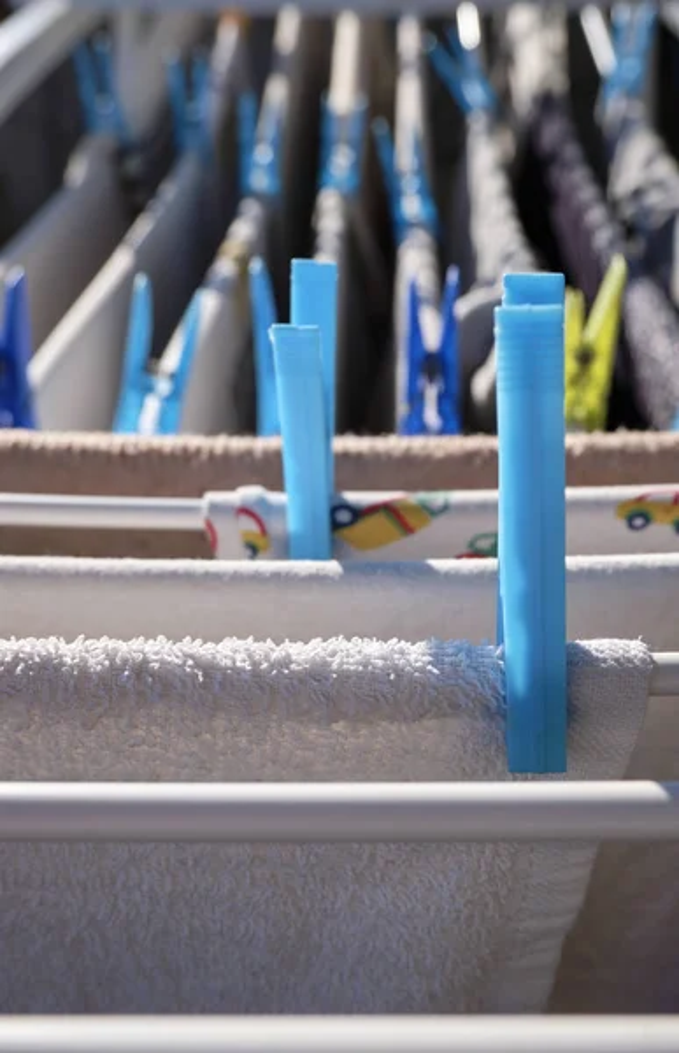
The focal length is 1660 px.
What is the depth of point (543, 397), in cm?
26.2
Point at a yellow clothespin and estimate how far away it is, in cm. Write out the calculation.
Location: (592, 350)
Edges: (579, 430), (614, 257)
Span in pixels = sqrt((614 - 579)**2 + (430 - 257)**2) = 177 px
Physical span ~ 4.7 cm
Distance = focal length * physical span / span in pixels = 1660 * 4.7 / 177 = 44.1 cm
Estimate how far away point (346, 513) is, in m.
0.33
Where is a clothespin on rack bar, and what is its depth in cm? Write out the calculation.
Location: (530, 523)
Edges: (530, 274), (537, 773)
Span in pixels = sqrt((537 - 530)**2 + (773 - 274)**2) = 499 px
Physical span ~ 8.1 cm
Distance = focal length * physical span / span in pixels = 1660 * 8.1 / 499 = 26.9 cm
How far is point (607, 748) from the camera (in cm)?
28.0
